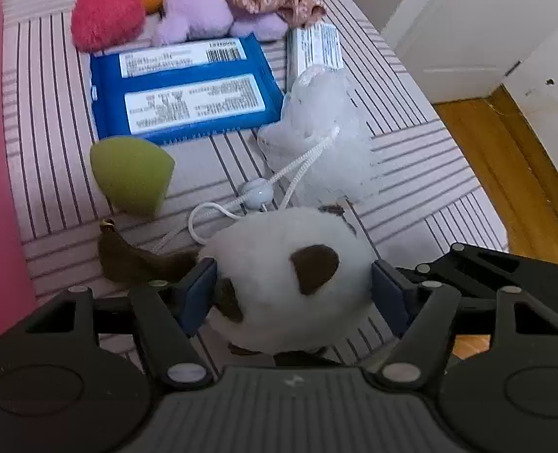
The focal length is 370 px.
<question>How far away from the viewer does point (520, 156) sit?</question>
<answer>141 centimeters</answer>
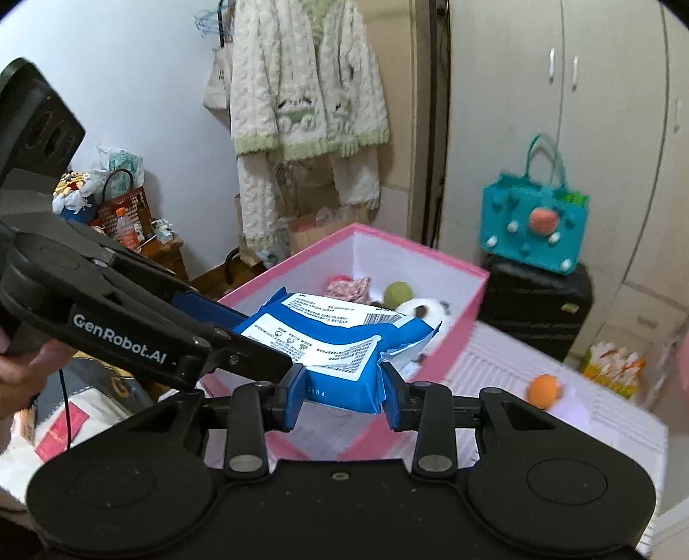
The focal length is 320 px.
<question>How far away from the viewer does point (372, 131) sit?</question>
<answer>99 centimeters</answer>
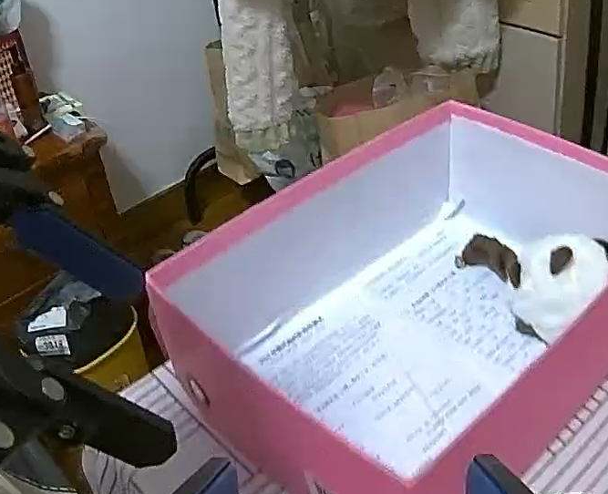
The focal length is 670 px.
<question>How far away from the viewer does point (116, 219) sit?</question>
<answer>128 centimeters</answer>
